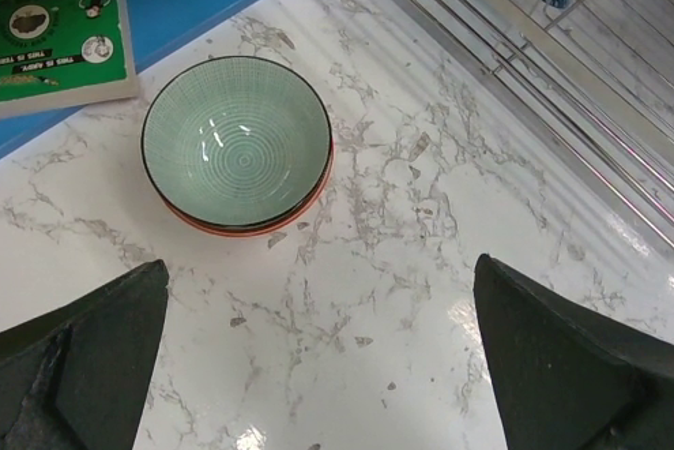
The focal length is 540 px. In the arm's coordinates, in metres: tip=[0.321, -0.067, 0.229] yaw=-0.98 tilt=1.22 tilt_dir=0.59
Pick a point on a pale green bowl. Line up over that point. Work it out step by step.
Pale green bowl: pixel (237, 135)
Going straight down, the gripper lands at: (326, 343)
Offset right in the picture ≈ -0.061 m
Offset up in the picture ≈ 0.136 m
Picture right, in the arm's axes = (cos(yaw), sin(yaw)) = (cos(-0.98), sin(-0.98)) = (0.557, -0.830)
Picture up, in the arm's axes = (-sin(yaw), cos(yaw)) = (0.830, 0.557)
Move = offset right · picture right + offset up · picture up = -0.061 · (0.557, -0.830) + 0.136 · (0.830, 0.557) = (0.079, 0.126) m
Target = tip + move = (0.321, -0.067) + (0.079, 0.126) = (0.400, 0.059) m
Distance to move = √(0.079² + 0.126²) = 0.149 m
Lined up already (within 0.02 m)? 0.149 ≥ 0.02, so no
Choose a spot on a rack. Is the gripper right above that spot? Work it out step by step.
Rack: pixel (661, 111)
Going straight down, the gripper lands at: (326, 343)
Offset right in the picture ≈ 0.265 m
Offset up in the picture ≈ 0.175 m
Picture right, in the arm's axes = (cos(yaw), sin(yaw)) = (cos(-0.98), sin(-0.98)) = (0.557, -0.830)
Picture up, in the arm's axes = (-sin(yaw), cos(yaw)) = (0.830, 0.557)
Move = offset right · picture right + offset up · picture up = 0.265 · (0.557, -0.830) + 0.175 · (0.830, 0.557) = (0.293, -0.122) m
Target = tip + move = (0.321, -0.067) + (0.293, -0.122) = (0.614, -0.189) m
Distance to move = √(0.293² + (-0.122)²) = 0.317 m
Lined up (within 0.02 m)? 0.317 ≥ 0.02, so no
